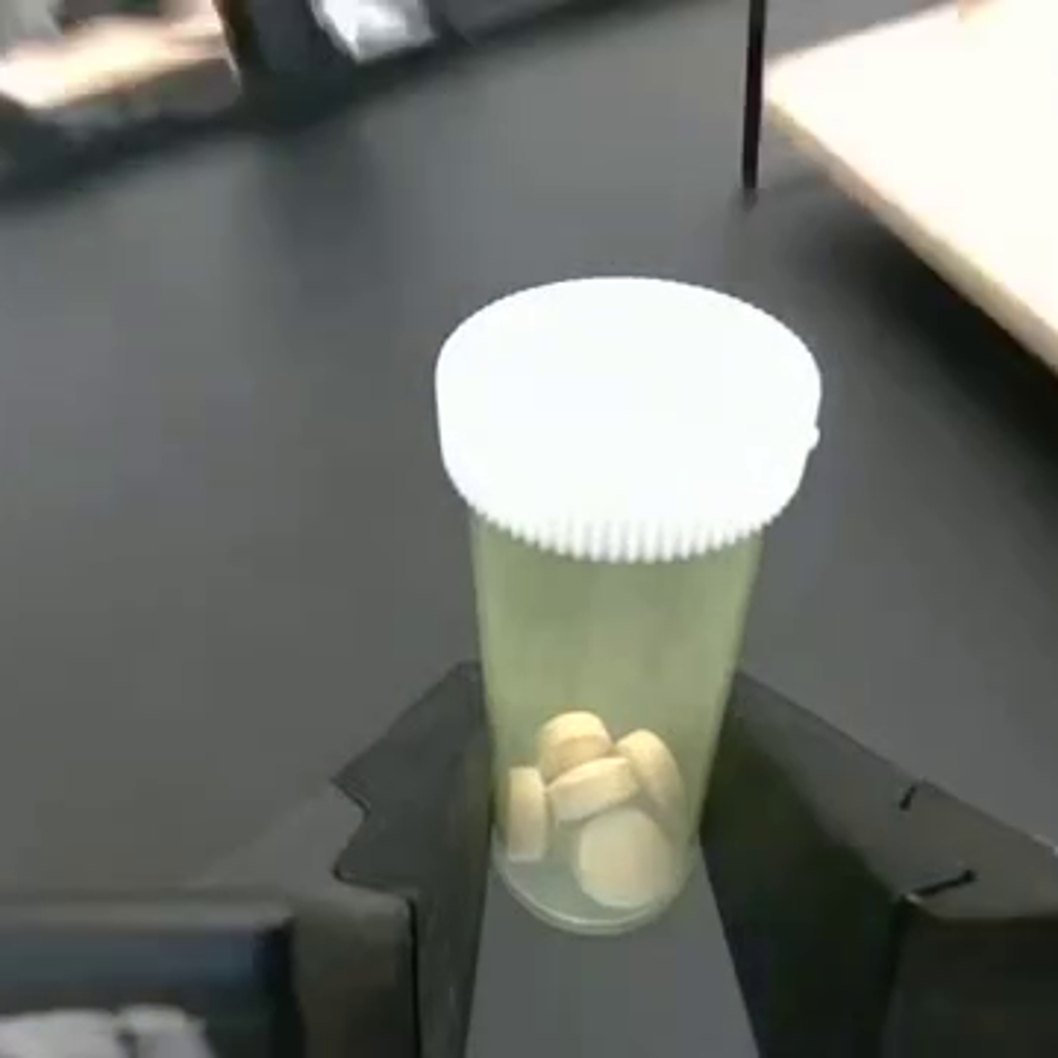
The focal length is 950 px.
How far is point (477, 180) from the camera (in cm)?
44.6
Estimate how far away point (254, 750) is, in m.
0.271
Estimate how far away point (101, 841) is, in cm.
26.0
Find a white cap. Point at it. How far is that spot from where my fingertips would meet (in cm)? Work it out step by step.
Where the fingertips would meet: pixel (584, 695), depth ≈ 10.9 cm
White cap: pixel (627, 386), depth ≈ 7.5 cm
Forward = object depth − fingertip depth = 7.5 − 10.9 = -3.4 cm
Right of the fingertips ≈ 0.0 cm
Down from the fingertips ≈ -3.0 cm
Total distance = √(forward² + right² + down²) = √((-3.4)² + 0.0² + (-3.0)²) = 4.5 cm
